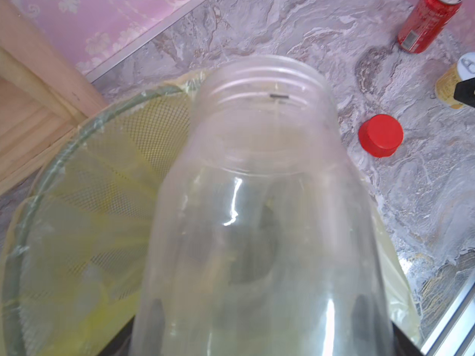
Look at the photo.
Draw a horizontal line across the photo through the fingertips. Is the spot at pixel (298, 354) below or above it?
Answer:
Below.
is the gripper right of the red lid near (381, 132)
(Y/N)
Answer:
N.
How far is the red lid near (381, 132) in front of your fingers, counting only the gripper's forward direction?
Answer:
Approximately 36.4 cm.
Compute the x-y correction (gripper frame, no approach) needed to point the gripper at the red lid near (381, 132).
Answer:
Right by 21.7 cm, then down by 6.9 cm.
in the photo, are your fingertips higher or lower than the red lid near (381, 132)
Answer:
Lower.
